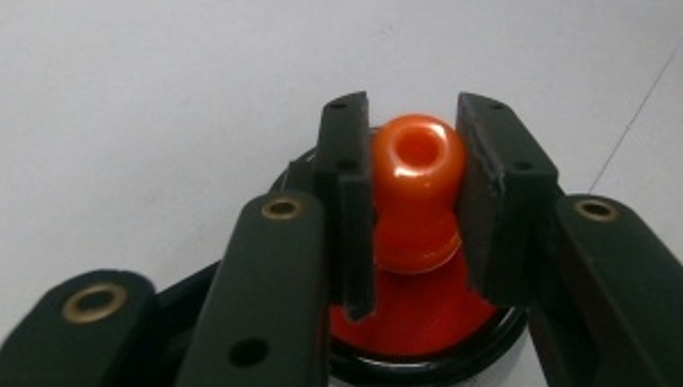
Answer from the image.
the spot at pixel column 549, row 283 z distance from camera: 0.071 m
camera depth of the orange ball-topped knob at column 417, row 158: 0.099 m
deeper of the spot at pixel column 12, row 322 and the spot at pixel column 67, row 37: The spot at pixel column 67, row 37
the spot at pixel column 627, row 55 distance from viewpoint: 0.165 m
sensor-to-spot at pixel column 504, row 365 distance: 0.111 m
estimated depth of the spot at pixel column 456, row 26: 0.175 m
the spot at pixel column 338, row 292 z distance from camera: 0.080 m
